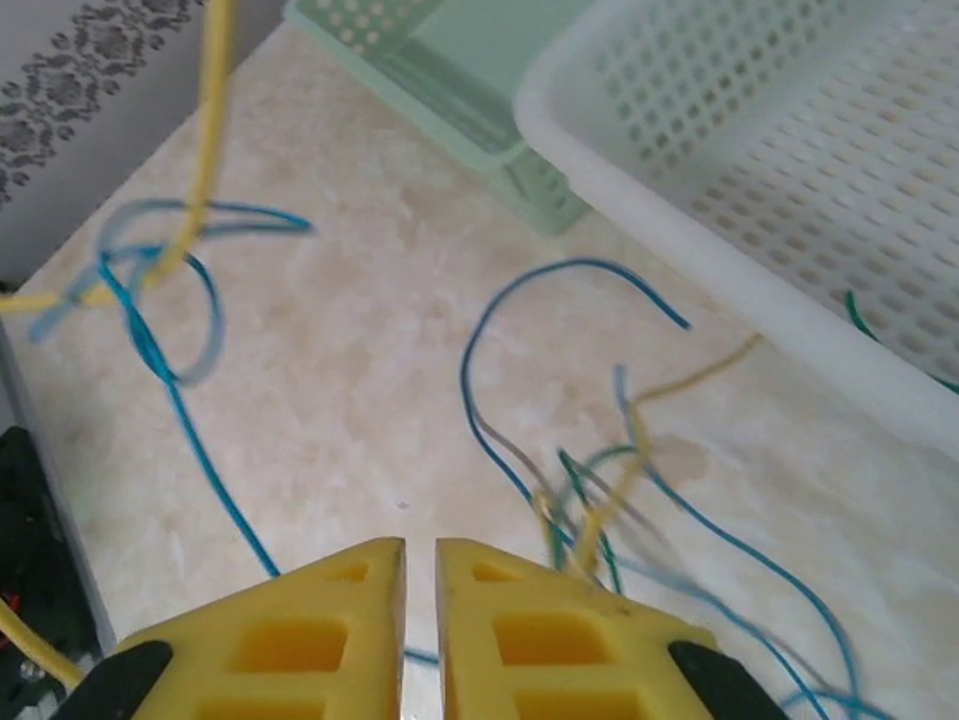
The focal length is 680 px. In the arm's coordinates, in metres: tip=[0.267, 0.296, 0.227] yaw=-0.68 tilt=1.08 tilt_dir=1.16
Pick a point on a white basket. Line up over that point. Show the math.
White basket: at (755, 102)
Spot straight below the gripper: (670, 679)
Gap right in the picture: about 0.095 m
Gap up in the picture: about 0.252 m
Picture right, in the arm's axes = (cos(yaw), sin(yaw)) = (cos(-0.68), sin(-0.68)) = (0.778, -0.629)
Picture up, in the arm's axes = (-sin(yaw), cos(yaw)) = (0.629, 0.778)
Move = gap right * picture right + gap up * picture up = 0.095 * (0.778, -0.629) + 0.252 * (0.629, 0.778) = (0.232, 0.136) m
New position = tip + move = (0.267, 0.296) + (0.232, 0.136) = (0.499, 0.432) m
Distance to move = sqrt(0.232^2 + 0.136^2) = 0.269 m
Lined up to begin with (within 0.02 m)? 0.269 >= 0.02, so no
